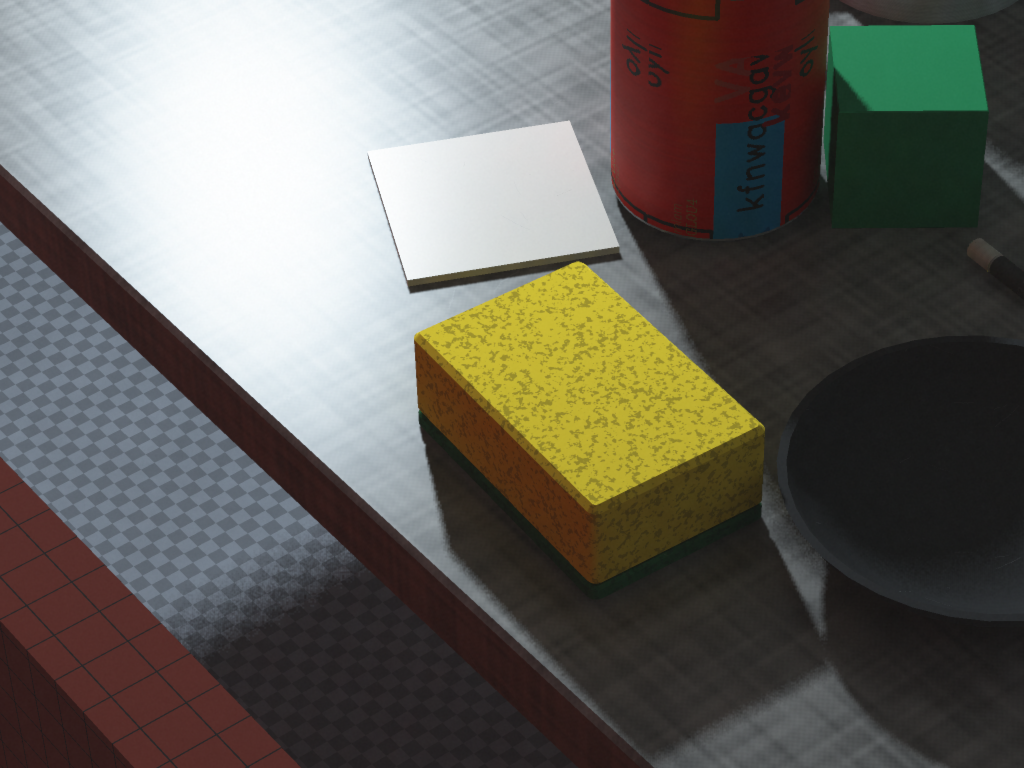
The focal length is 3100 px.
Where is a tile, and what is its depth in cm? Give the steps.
Pixel: (491, 203)
Edges: (387, 219), (594, 185)
Size in pixels = sqrt((594 - 387)^2 + (219 - 185)^2) = 210 px
Physical size ≈ 7.5 cm
Depth = focal length * physical size / size in pixels = 3100 * 7.5 / 210 = 110.7 cm
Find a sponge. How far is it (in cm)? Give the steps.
Pixel: (589, 428)
Edges: (476, 307), (708, 544)
Size in pixels = sqrt((708 - 476)^2 + (544 - 307)^2) = 332 px
Physical size ≈ 10.8 cm
Depth = focal length * physical size / size in pixels = 3100 * 10.8 / 332 = 100.8 cm
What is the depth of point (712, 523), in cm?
95.9
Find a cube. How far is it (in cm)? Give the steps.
Pixel: (904, 126)
Edges: (906, 25), (906, 227)
Size in pixels = 227 - 25 = 202 px
Physical size ≈ 7.1 cm
Depth = focal length * physical size / size in pixels = 3100 * 7.1 / 202 = 109.0 cm
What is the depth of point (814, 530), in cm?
94.3
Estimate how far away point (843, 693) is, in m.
0.918
